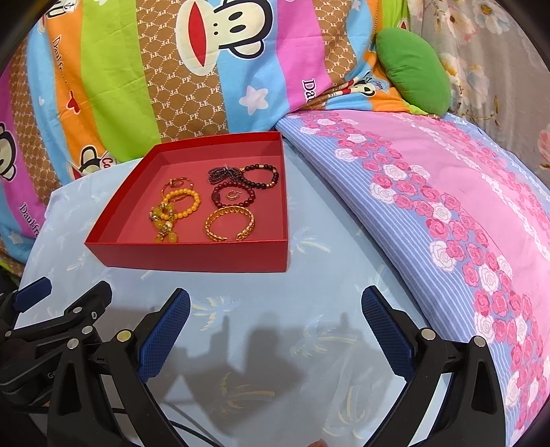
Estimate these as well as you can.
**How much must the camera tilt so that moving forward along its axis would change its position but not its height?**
46 degrees

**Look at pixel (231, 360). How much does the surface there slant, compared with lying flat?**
0 degrees

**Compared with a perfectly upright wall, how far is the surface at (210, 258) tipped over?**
2 degrees

